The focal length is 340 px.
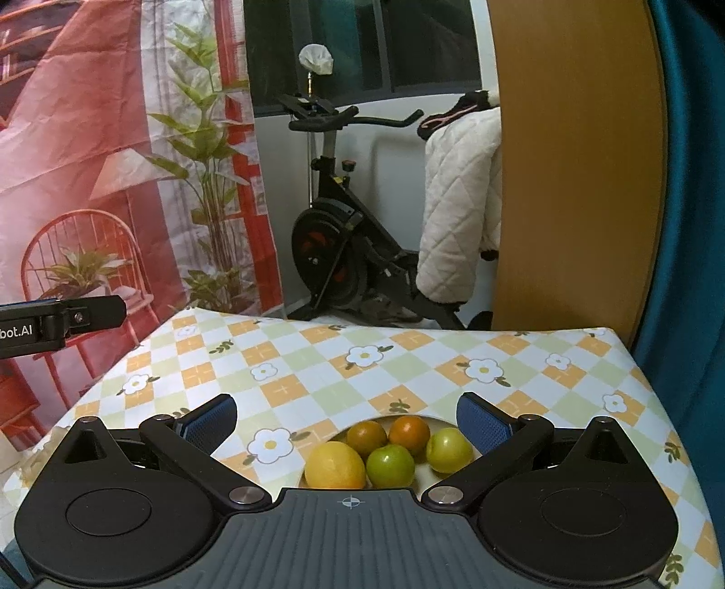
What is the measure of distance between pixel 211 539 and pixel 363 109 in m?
1.561

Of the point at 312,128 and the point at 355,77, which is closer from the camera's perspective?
the point at 312,128

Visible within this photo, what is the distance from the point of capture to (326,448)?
0.299m

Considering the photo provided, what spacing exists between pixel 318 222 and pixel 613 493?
1388mm

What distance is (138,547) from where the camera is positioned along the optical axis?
3.7 cm

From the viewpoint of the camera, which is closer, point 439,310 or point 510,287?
point 510,287

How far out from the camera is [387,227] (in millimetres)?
1493

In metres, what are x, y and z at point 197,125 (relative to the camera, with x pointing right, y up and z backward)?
(-0.480, 0.611, -0.876)

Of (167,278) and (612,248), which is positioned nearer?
(612,248)

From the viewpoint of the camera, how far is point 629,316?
0.458 metres

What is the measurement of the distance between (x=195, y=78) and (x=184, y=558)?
3.929 ft

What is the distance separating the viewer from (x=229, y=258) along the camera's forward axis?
3.676ft

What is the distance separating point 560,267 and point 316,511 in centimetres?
62.6

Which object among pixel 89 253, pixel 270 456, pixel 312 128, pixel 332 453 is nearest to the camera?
pixel 332 453

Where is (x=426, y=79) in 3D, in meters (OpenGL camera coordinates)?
(0.329, 1.010, -1.152)

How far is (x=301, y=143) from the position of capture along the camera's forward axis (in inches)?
59.61

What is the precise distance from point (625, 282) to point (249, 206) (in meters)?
1.120

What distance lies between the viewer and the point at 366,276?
4.359 ft

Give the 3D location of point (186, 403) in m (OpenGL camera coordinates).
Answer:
(-0.236, -0.124, -0.443)

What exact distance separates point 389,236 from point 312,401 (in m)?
0.888

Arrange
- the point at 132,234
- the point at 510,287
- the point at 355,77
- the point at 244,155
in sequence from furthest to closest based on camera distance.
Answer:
the point at 355,77, the point at 244,155, the point at 132,234, the point at 510,287

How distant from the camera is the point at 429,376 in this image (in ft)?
1.482

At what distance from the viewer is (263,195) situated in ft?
3.738
